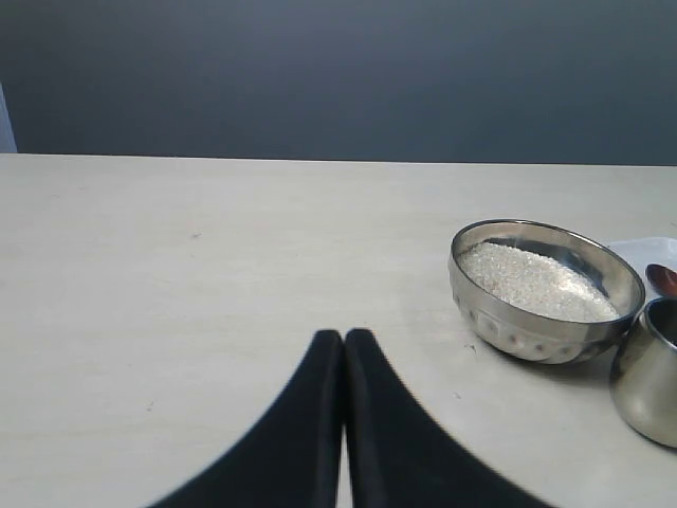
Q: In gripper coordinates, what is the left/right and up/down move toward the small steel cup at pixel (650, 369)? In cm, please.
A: The sideways and vertical offset from the gripper's axis to the small steel cup at pixel (650, 369) is 20.0 centimetres right and 13.1 centimetres down.
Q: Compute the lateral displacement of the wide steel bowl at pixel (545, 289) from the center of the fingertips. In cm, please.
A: Lining my fingers up with the wide steel bowl at pixel (545, 289) takes a sideways move of 17.6 centimetres right.
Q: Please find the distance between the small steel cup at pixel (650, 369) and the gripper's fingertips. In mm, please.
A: The small steel cup at pixel (650, 369) is located 302 millimetres from the end effector's fingertips.
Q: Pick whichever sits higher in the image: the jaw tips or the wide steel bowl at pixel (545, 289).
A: The wide steel bowl at pixel (545, 289) is higher in the image.
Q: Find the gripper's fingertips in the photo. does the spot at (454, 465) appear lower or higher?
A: In the photo, the spot at (454, 465) appears lower than the gripper's fingertips.
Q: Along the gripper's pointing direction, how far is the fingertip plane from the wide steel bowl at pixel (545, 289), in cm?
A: The wide steel bowl at pixel (545, 289) lies ahead of the gripper tips, along the gripper axis, by 29.9 centimetres.
